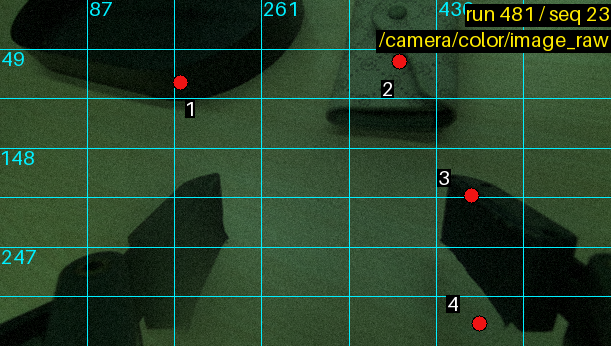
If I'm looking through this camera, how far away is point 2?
around 162 millimeters
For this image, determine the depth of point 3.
around 82 millimeters
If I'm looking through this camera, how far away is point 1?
around 206 millimeters
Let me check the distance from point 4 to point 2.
around 124 millimeters
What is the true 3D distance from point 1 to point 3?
around 188 millimeters
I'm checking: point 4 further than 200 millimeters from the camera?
no
